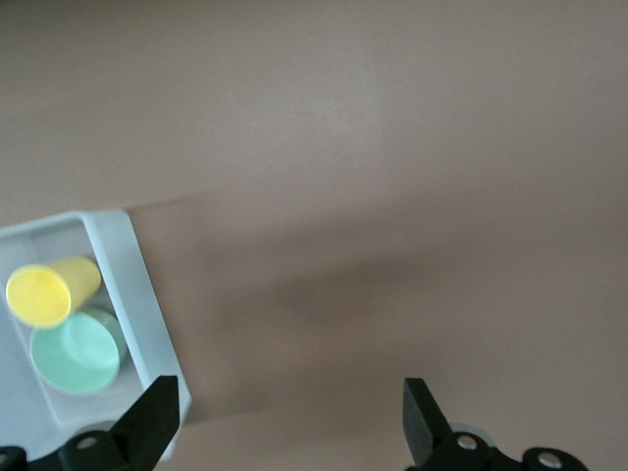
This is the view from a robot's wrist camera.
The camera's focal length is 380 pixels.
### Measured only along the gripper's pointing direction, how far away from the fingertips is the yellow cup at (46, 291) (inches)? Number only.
11.0

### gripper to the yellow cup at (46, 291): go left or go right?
left

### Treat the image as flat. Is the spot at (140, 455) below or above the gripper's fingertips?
below

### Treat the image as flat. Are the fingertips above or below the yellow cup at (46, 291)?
below

